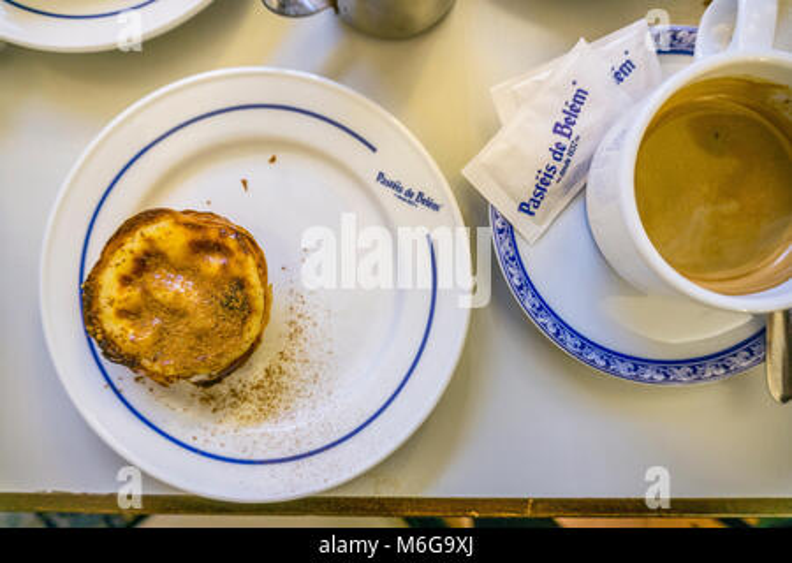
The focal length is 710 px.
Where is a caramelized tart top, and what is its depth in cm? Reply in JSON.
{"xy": [178, 296], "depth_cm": 28.0}
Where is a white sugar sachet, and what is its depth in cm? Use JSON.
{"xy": [550, 143], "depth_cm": 28.2}
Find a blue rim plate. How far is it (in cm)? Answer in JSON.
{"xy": [277, 213], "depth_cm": 30.7}
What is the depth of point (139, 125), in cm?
29.0
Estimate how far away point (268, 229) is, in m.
0.306
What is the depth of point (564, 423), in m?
0.307
